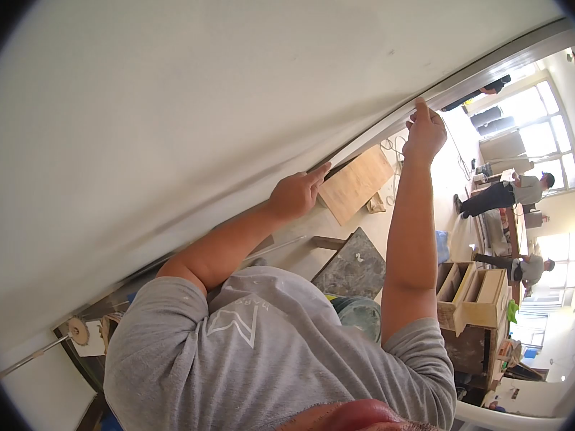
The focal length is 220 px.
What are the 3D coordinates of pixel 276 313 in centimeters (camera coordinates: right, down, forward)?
(-1.7, 13.9, 29.2)

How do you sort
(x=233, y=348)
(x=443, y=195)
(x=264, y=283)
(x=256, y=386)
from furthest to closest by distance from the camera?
(x=443, y=195)
(x=264, y=283)
(x=233, y=348)
(x=256, y=386)

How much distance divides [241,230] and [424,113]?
0.394 m

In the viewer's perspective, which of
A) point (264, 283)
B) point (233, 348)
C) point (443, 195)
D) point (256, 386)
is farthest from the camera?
point (443, 195)

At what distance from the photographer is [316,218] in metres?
1.580

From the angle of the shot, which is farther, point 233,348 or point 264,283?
point 264,283

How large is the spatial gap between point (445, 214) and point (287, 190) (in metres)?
2.593

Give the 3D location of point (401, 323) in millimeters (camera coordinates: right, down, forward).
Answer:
(184, 175, 291)

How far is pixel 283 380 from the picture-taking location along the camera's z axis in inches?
6.62

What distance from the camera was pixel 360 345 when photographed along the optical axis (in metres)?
0.234

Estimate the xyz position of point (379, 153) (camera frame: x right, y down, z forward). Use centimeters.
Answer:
(63.0, -43.4, 138.9)

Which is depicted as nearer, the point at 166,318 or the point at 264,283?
the point at 166,318

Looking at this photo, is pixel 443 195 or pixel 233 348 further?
pixel 443 195

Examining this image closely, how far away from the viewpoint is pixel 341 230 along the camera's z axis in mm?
1618

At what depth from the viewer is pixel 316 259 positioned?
1.517m

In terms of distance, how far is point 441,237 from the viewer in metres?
1.979

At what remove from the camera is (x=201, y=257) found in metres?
0.355

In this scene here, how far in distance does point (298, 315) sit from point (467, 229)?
3238 millimetres

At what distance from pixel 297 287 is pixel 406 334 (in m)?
0.214

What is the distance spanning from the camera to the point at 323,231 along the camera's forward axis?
1.527 m

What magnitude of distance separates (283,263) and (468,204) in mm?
2661

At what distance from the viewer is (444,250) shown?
1.995 m

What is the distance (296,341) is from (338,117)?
1.028ft
